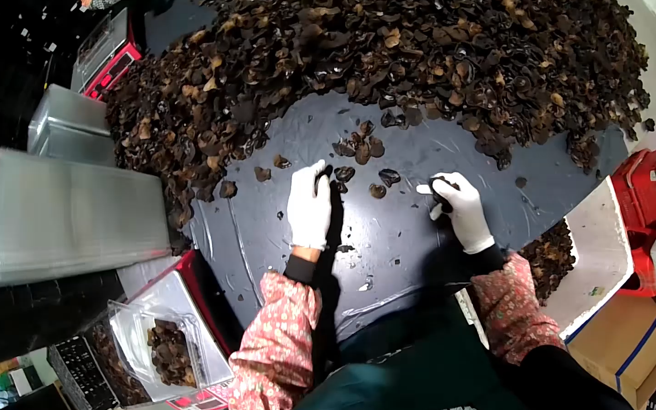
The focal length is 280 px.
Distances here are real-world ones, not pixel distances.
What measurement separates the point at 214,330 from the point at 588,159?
0.83 m

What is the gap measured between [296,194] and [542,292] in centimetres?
87.0

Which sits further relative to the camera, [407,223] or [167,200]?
[167,200]

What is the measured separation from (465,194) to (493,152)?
129 millimetres

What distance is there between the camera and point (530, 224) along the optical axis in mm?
444

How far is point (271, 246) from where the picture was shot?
0.52 metres

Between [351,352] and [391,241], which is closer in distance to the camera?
[351,352]

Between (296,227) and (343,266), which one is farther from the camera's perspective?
(343,266)

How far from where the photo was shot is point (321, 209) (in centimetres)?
41.4

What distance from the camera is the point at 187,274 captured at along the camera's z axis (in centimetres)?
46.5

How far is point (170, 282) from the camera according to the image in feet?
1.42

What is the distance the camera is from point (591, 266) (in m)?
0.71

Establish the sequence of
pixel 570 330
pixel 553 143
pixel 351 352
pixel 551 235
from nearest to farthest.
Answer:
pixel 351 352, pixel 553 143, pixel 570 330, pixel 551 235

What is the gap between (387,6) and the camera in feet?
1.19

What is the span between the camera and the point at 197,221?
0.55 m

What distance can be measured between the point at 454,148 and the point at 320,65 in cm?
29.3

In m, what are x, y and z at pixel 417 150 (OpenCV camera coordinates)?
(0.163, -0.102, 0.492)

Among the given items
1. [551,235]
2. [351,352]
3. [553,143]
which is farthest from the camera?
[551,235]

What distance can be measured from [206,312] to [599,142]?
3.019 feet

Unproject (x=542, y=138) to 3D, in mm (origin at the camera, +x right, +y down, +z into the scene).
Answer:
(429, -149, 436)

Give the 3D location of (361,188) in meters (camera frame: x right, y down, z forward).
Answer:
(0.060, -0.029, 0.500)

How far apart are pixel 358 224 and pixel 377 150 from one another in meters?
0.14

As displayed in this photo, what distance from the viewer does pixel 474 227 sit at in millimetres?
387
